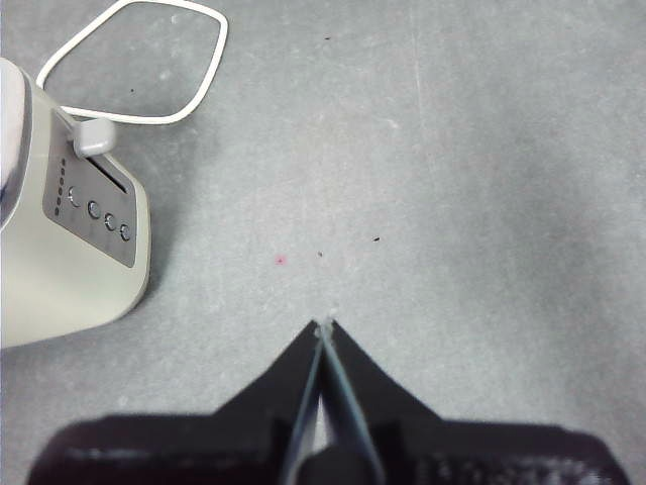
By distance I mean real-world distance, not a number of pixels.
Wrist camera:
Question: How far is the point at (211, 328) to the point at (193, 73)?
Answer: 11.3 inches.

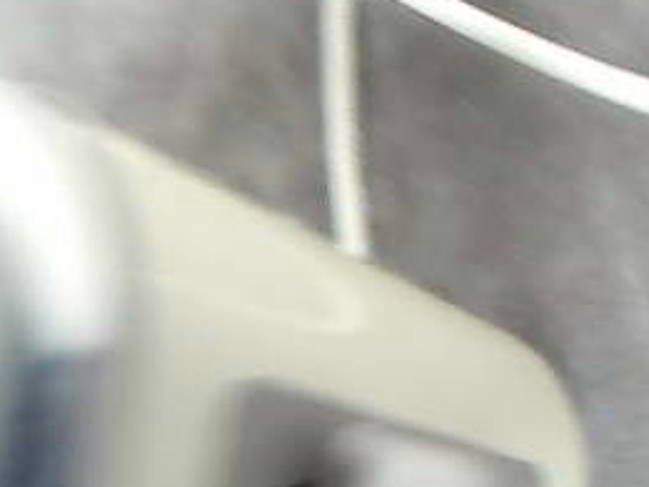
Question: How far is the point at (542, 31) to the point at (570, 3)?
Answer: 0.4 inches.

